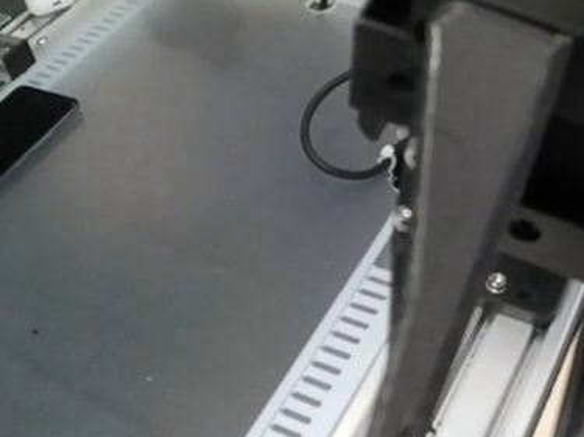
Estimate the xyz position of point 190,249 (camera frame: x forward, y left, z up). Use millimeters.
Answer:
(492, 63, -19)

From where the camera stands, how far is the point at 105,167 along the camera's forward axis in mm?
561

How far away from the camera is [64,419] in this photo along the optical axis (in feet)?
1.381

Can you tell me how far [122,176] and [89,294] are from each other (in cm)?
10.4

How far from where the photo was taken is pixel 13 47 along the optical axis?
672mm

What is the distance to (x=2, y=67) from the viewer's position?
663mm

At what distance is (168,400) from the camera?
41.9cm

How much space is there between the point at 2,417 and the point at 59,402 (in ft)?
0.115

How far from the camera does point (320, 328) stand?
1.428ft

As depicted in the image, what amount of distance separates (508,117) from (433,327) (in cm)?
3.0

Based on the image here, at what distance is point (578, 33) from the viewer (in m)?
0.105

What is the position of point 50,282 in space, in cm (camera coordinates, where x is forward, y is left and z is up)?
(49.2, 15.2, -4.0)

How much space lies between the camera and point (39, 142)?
58.6 cm

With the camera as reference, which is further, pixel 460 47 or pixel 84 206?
pixel 84 206

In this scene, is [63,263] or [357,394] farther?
[63,263]

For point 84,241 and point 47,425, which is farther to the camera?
point 84,241

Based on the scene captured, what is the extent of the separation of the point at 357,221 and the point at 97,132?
223 mm

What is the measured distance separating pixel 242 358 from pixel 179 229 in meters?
0.112

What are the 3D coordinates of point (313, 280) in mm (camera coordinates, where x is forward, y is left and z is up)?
(459, -13, -36)

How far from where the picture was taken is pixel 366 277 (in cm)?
45.4

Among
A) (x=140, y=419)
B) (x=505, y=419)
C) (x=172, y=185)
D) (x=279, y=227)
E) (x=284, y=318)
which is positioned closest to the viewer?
(x=505, y=419)

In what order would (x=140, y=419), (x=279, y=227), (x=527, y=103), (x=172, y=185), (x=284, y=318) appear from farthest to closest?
1. (x=172, y=185)
2. (x=279, y=227)
3. (x=284, y=318)
4. (x=140, y=419)
5. (x=527, y=103)

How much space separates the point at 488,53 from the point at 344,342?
331mm
